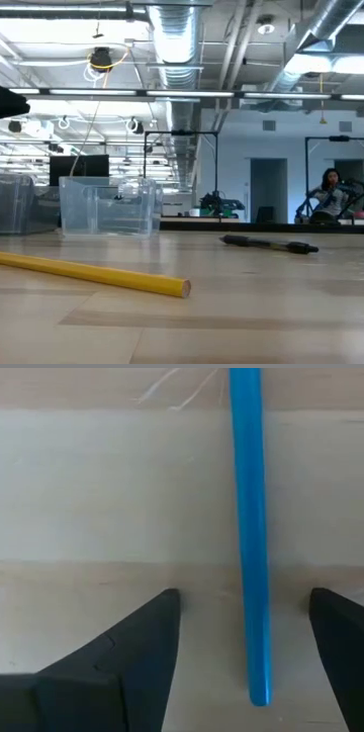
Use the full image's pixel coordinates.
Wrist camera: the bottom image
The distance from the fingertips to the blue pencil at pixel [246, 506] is 3.3 centimeters.
